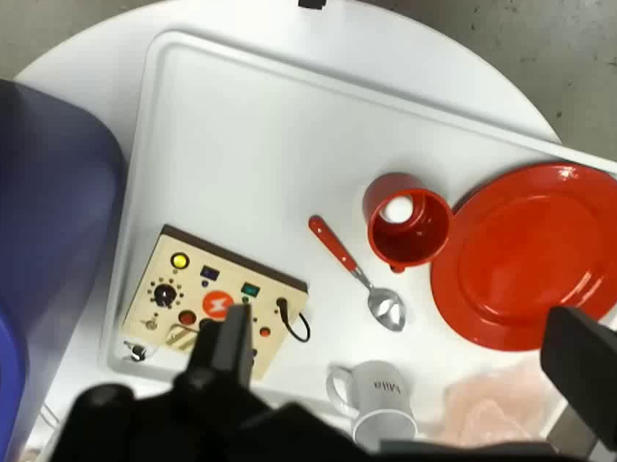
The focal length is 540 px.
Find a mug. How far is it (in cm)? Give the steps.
Location: (376, 406)
Edges: (339, 412), (409, 391)
Size in the image = √((409 − 339)² + (412 − 391)²) = 73 px
True size ≈ 9.9 cm
Depth = focal length × true size ÷ size in the image = 540 × 9.9 ÷ 73 = 73.2 cm
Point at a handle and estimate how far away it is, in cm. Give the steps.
Location: (320, 229)
Edges: (311, 217), (354, 270)
Size in the image = √((354 − 311)² + (270 − 217)²) = 68 px
True size ≈ 8.7 cm
Depth = focal length × true size ÷ size in the image = 540 × 8.7 ÷ 68 = 69.1 cm
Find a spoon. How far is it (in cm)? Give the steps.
Location: (385, 306)
Edges: (310, 229), (405, 325)
Size in the image = √((405 − 310)² + (325 − 229)²) = 135 px
True size ≈ 18.0 cm
Depth = focal length × true size ÷ size in the image = 540 × 18.0 ÷ 135 = 72.0 cm
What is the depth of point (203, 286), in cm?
66.0
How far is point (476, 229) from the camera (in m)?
0.658
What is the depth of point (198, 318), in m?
0.680
